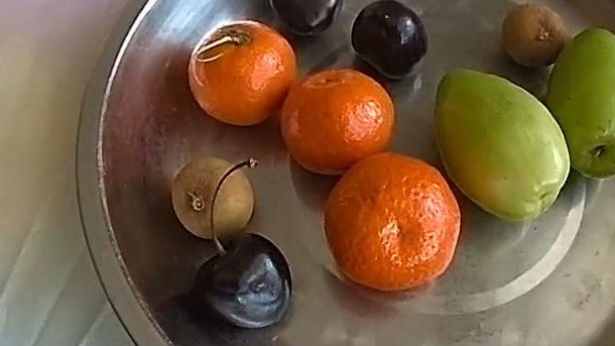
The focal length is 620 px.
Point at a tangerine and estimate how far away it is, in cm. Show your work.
Location: (392, 222)
Opposite edges: (392, 152), (392, 291)
Size in the image = 291 − 152 = 139 px
Actual size ≈ 4.0 cm
Distance from the camera = focal length × actual size ÷ size in the image = 620 × 4.0 ÷ 139 = 17.8 cm
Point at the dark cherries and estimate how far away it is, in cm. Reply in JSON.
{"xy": [244, 285], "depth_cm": 18.3}
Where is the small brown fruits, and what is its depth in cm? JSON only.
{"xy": [214, 200], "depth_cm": 19.2}
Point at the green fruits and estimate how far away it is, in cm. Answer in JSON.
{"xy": [501, 144], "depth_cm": 17.2}
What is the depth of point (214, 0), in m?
0.232
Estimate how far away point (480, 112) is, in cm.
17.8
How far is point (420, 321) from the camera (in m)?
0.189
